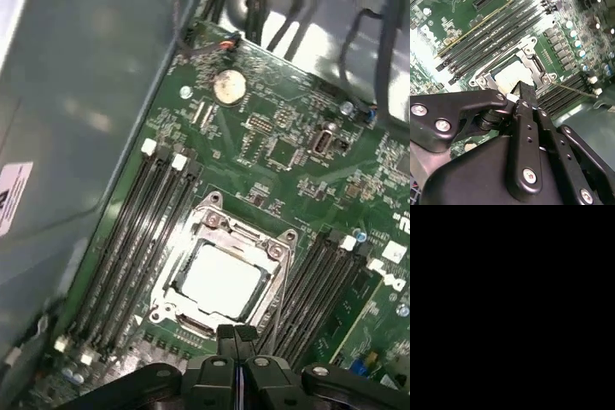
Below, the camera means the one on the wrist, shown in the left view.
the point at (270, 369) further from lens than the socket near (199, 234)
nope
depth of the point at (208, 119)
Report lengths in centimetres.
21.9 cm
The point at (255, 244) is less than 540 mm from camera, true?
yep
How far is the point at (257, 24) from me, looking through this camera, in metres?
0.217 m
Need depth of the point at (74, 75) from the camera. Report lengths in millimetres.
124 mm
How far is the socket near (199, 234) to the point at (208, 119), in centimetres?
7.4 cm
